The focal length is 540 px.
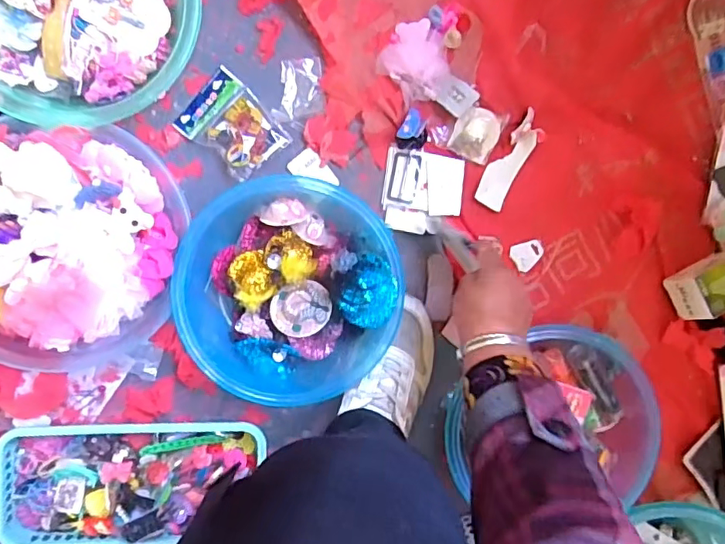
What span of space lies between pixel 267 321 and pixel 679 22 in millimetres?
590

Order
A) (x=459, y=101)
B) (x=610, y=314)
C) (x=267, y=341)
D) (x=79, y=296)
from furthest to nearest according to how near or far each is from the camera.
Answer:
(x=610, y=314) > (x=459, y=101) > (x=267, y=341) > (x=79, y=296)

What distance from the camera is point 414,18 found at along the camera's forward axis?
0.591 m

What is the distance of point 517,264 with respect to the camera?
636mm

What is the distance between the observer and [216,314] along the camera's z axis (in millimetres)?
574

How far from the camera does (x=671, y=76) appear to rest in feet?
2.079

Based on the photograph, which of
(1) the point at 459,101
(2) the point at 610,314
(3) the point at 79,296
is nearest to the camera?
(3) the point at 79,296

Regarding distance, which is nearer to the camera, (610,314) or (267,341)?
(267,341)

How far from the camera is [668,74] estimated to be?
633 mm

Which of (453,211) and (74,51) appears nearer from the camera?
(74,51)

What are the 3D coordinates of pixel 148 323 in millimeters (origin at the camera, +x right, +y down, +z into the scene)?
(-212, 51, 531)

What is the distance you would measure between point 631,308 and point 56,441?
26.59 inches

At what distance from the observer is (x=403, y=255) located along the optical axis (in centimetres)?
62.3

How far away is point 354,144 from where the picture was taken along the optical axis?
0.603 metres

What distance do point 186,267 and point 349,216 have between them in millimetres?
176

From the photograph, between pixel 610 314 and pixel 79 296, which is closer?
pixel 79 296

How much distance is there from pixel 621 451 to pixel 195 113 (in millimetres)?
617

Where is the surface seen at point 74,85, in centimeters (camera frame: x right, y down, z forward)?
(-28.0, -18.1, 51.8)

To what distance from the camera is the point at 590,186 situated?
640 millimetres

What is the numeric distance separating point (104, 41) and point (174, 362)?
0.335 meters

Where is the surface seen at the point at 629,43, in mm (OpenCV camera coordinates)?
(311, -266, 628)

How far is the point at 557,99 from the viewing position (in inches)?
24.15

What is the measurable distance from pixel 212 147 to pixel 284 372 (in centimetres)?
25.2
